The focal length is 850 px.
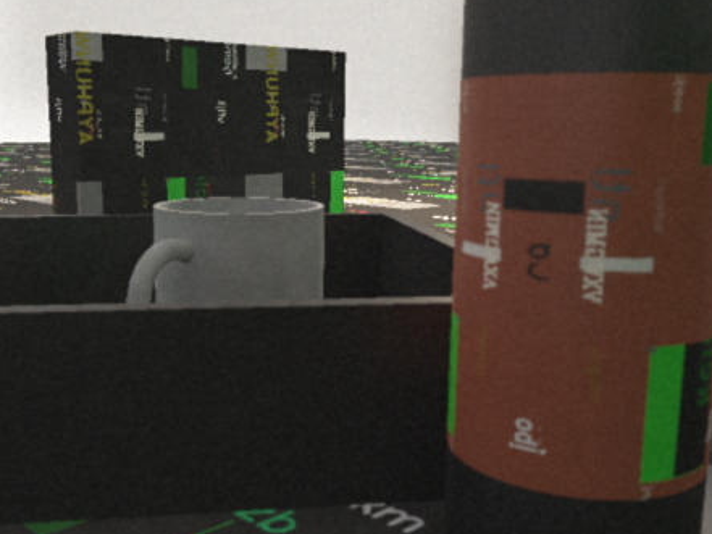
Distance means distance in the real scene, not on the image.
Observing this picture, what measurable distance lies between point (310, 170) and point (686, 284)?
60.0 cm

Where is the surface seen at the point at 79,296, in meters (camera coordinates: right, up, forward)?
(-0.185, -0.020, 0.562)

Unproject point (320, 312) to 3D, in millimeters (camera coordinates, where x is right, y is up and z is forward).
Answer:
(-12, -16, 296)

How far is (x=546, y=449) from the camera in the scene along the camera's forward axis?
0.230 m

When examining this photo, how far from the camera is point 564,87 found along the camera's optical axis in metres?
0.215

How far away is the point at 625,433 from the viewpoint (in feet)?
0.741

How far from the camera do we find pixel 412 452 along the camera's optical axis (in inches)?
12.28

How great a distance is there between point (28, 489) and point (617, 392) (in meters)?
0.196

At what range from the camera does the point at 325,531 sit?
0.952ft

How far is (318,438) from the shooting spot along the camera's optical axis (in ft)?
0.997

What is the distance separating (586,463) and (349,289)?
0.378 metres

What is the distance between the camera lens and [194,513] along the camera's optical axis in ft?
0.983

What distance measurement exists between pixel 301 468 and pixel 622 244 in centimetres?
14.5

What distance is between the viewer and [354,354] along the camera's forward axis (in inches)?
11.86
